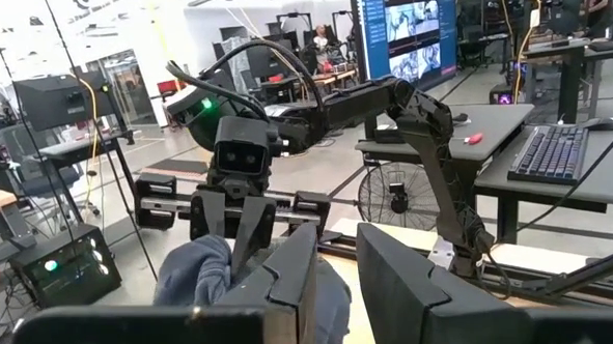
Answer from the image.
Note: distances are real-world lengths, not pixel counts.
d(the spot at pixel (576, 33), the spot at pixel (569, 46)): 352 millimeters
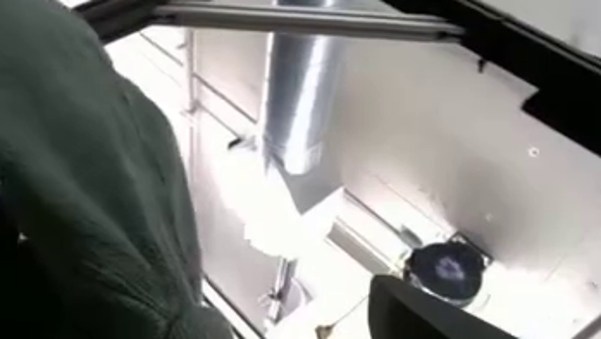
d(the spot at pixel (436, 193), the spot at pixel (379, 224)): 436 millimeters
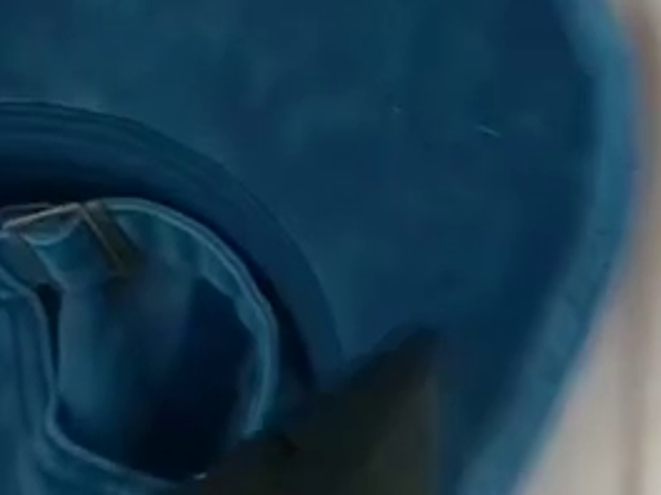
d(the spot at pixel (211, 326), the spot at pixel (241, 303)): 7 millimeters
